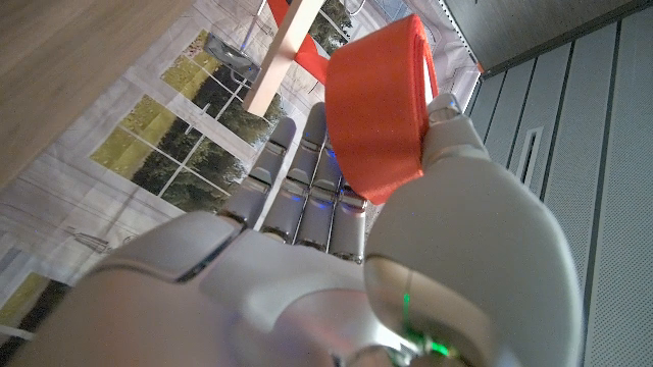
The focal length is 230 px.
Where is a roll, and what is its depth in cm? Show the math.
Position in the image: (380, 113)
Endpoints: (327, 120), (428, 104)
Apparent size = √((428 − 327)² + (120 − 104)²) = 102 px
Real size ≈ 4.3 cm
Distance = focal length × real size / apparent size = 230 × 4.3 / 102 = 9.7 cm
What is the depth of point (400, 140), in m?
0.094
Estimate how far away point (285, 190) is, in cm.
12.3
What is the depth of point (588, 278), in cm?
94.2
